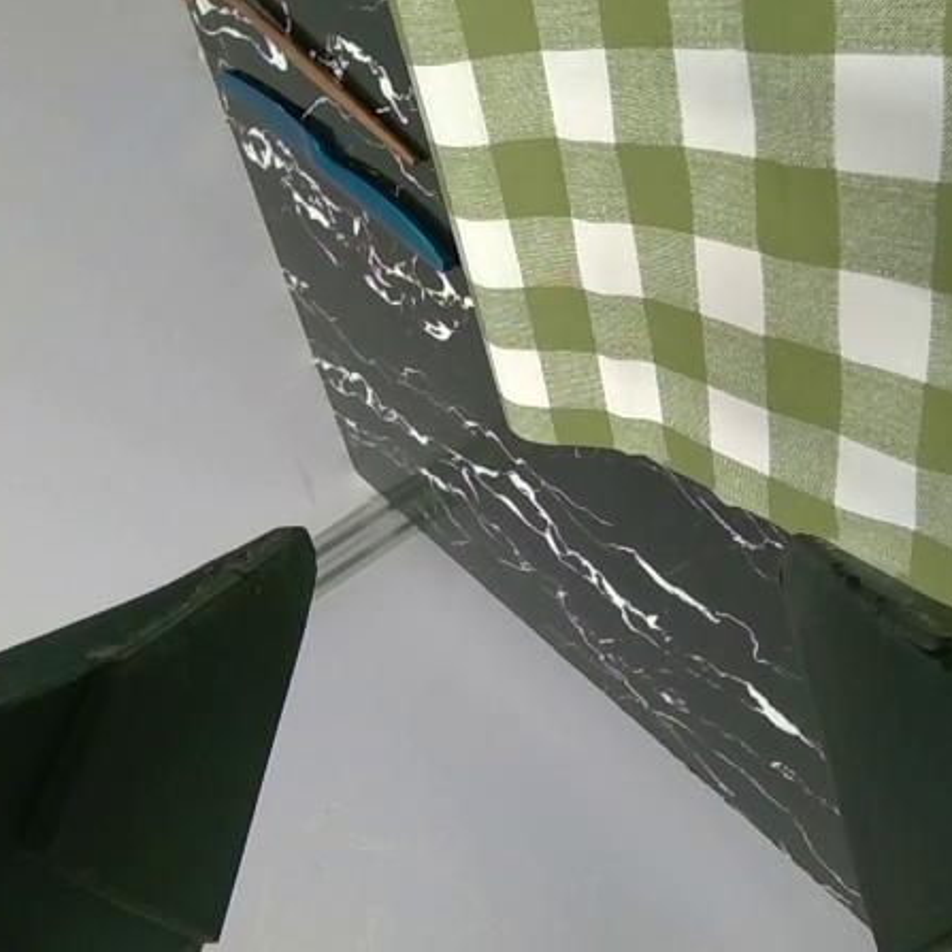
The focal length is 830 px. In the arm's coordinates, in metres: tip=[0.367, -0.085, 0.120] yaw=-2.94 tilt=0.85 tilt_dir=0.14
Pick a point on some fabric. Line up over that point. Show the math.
Fabric: pixel (844, 222)
Going straight down, the gripper lands at: (891, 312)
Gap right in the image ~ -0.018 m
Gap up in the image ~ 0.017 m
Image right, in the arm's axes = (cos(yaw), sin(yaw)) = (cos(-2.94), sin(-2.94)) = (-0.980, -0.200)
Image up, in the arm's axes = (-sin(yaw), cos(yaw)) = (0.200, -0.980)
Move = gap right * image right + gap up * image up = -0.018 * (-0.980, -0.200) + 0.017 * (0.200, -0.980) = (0.021, -0.013) m
Target = tip + move = (0.367, -0.085) + (0.021, -0.013) = (0.388, -0.098) m
Distance to move = sqrt(0.021**2 + (-0.013)**2) = 0.025 m
Lined up before moving (within 0.02 m)? 0.025 >= 0.02, so no
